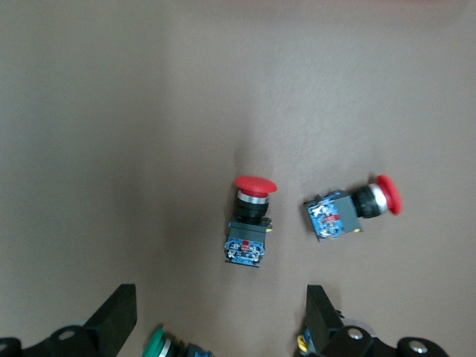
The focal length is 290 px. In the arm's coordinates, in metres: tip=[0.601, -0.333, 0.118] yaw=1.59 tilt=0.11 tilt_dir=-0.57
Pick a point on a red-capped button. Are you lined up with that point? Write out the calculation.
Red-capped button: at (253, 186)
Where the gripper would land: (234, 233)
Error right in the picture ≈ 0.017 m
Error up in the picture ≈ 0.043 m
Picture right, in the arm's axes = (cos(yaw), sin(yaw)) = (cos(1.59), sin(1.59)) = (-0.019, 1.000)
Picture up, in the arm's axes = (-sin(yaw), cos(yaw)) = (-1.000, -0.019)
Move = error right × picture right + error up × picture up = 0.017 × (-0.019, 1.000) + 0.043 × (-1.000, -0.019) = (-0.043, 0.016) m
Target = tip + move = (0.601, -0.333) + (-0.043, 0.016) = (0.558, -0.317) m
Distance to move = √((-0.043)² + 0.016²) = 0.046 m
Lined up (within 0.02 m)? 0.046 ≥ 0.02, so no
